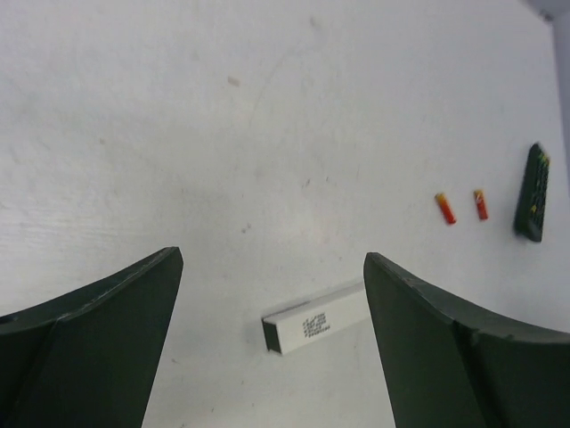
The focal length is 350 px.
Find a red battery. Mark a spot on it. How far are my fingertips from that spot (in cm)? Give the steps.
Where the fingertips would meet: at (271, 258), depth ≈ 14.9 cm
Red battery: at (442, 201), depth ≈ 43.6 cm
Forward = object depth − fingertip depth = 43.6 − 14.9 = 28.7 cm
Right of the fingertips ≈ 20.4 cm
Down from the fingertips ≈ -3.8 cm
Total distance = √(forward² + right² + down²) = √(28.7² + 20.4² + (-3.8)²) = 35.4 cm
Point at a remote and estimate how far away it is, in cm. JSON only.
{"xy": [529, 218], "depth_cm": 52.0}
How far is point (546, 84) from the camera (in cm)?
67.3
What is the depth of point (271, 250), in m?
0.307
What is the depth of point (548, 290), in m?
0.579
